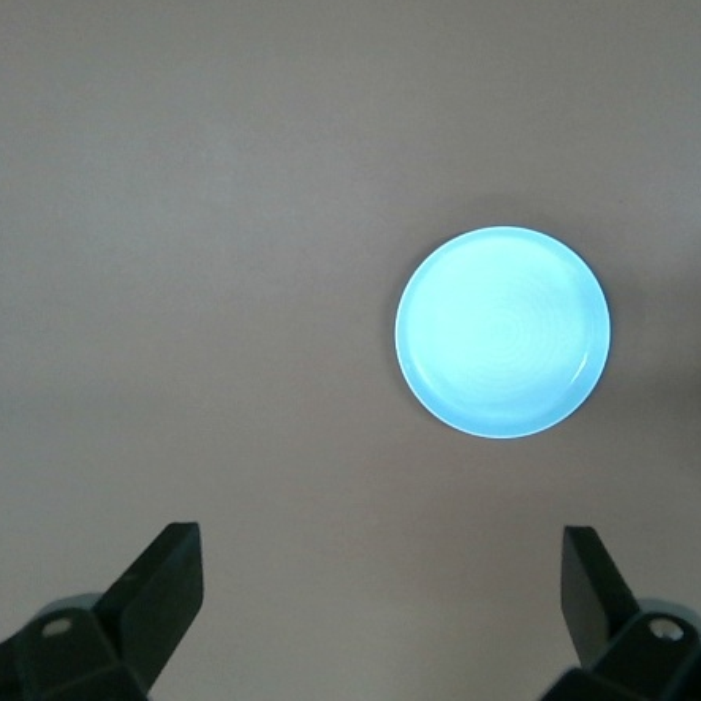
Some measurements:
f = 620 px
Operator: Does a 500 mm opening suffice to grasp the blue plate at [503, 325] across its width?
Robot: yes
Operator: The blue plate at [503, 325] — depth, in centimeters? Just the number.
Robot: 54.0
